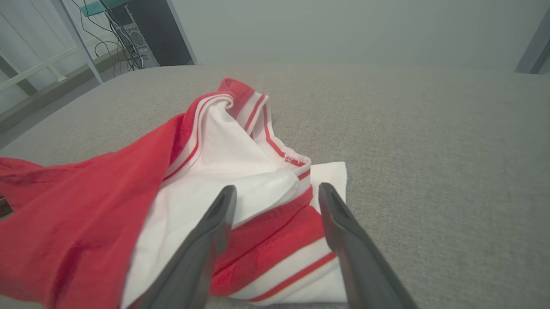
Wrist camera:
How far back from the lens is the point at [417, 115]? Use a full sentence.
The distance between the lens and the point at [417, 115] is 19.5 cm.
Say whether the point at [96, 46] sits closer to the lens than the striped hem at [275, 240] does.
no
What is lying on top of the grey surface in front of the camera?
A crumpled red and white piece of fabric is lying on the grey surface.
How long would a straight line from the point at [67, 46] to the striped hem at [275, 240] be? Use a full sentence.
Measured in 3D, the distance from the point at [67, 46] to the striped hem at [275, 240] is 286.7 cm.
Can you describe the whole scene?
A red and white striped cloth, which looks like a garment, lies partly folded on a wide grey surface. Two dark gripper fingers reach in from the bottom of the view. A pale wall is behind the surface, and some loose cables hang near the top left.
From the camera, how far is the point at [370, 35]? Use a full sentence.
The photo places the point at [370, 35] at a depth of 52.4 cm.
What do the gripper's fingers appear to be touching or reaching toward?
The red and white cloth
